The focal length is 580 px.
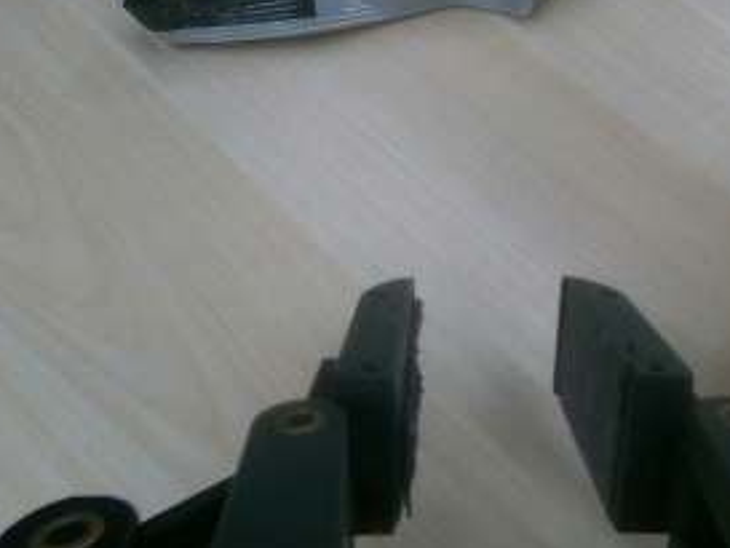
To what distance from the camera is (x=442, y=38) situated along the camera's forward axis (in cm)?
17.1

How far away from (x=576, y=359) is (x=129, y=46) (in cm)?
16.7

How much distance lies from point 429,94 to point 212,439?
10.7 cm

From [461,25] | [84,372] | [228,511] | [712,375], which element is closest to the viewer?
[228,511]

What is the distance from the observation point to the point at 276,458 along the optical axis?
2.53 inches

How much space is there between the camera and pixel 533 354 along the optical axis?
13.3 centimetres

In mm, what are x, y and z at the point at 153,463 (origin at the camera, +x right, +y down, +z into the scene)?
(-48, 44, 140)

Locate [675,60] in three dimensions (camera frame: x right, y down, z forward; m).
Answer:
(0.088, -0.061, 0.156)

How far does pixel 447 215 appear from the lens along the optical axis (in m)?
0.150

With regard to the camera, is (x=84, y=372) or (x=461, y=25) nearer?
(x=84, y=372)

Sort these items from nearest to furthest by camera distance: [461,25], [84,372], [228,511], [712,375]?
[228,511] < [712,375] < [84,372] < [461,25]

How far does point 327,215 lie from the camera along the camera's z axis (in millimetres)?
156

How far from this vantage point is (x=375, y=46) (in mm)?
173

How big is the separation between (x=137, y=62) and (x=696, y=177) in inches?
6.47

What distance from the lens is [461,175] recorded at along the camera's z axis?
153 mm

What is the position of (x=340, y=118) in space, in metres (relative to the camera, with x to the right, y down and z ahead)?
(-0.006, -0.044, 0.166)

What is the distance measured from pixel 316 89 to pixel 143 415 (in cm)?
9.9

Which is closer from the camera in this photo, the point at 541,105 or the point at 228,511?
the point at 228,511

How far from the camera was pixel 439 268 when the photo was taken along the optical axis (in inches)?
5.70

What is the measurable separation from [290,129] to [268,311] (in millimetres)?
53

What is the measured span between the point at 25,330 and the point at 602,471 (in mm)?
145

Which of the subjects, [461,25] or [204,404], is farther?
[461,25]

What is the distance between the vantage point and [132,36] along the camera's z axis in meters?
0.190
